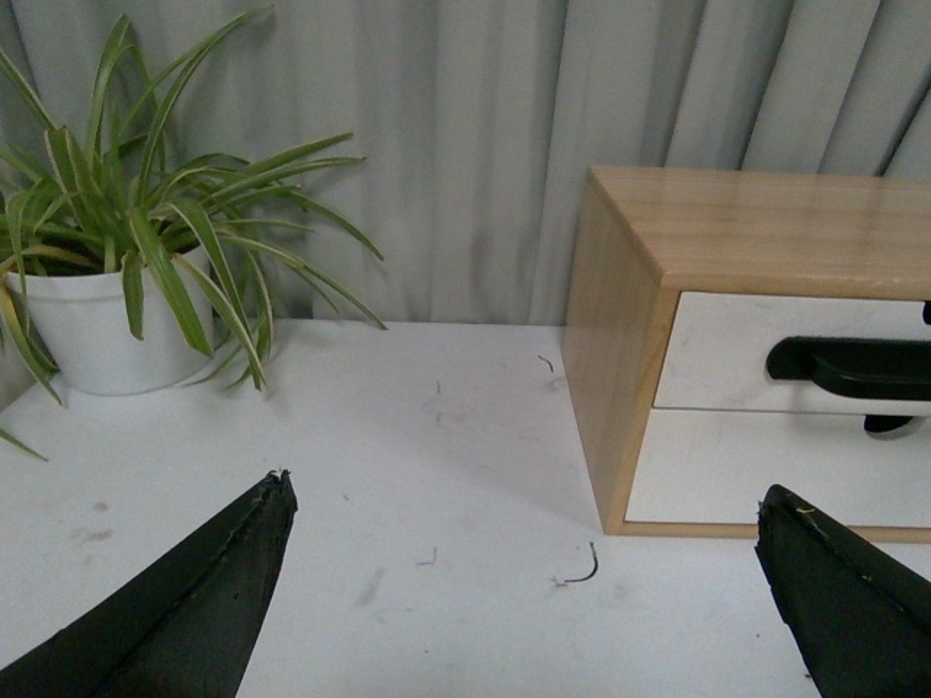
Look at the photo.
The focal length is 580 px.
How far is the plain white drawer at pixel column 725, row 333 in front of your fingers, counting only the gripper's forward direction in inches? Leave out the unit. 8.7
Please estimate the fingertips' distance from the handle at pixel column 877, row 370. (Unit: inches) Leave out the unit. 12.6
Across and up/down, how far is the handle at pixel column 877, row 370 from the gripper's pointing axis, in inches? right: 8.9; down: 3.9
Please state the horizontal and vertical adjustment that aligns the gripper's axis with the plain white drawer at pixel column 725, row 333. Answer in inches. right: 5.6; down: 3.4
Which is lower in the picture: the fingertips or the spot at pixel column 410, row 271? the fingertips
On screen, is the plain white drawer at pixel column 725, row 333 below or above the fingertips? above
